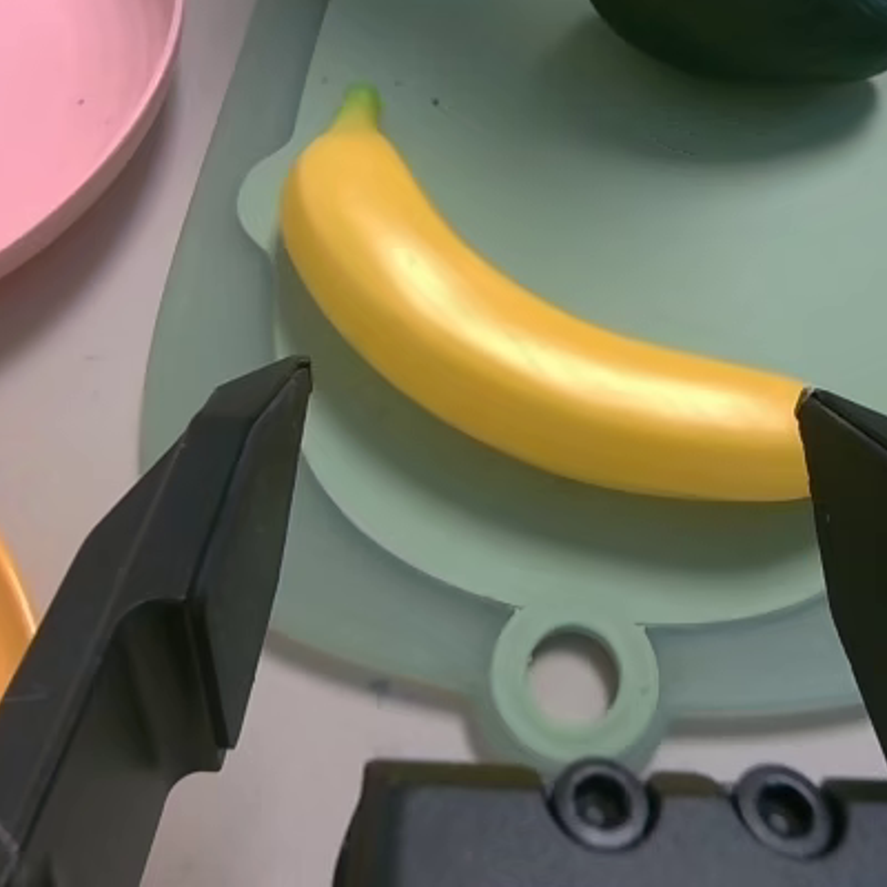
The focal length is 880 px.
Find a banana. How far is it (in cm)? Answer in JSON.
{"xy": [604, 409], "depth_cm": 18.5}
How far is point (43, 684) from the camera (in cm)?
7.0
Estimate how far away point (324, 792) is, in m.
0.176
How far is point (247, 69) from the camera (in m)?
0.262
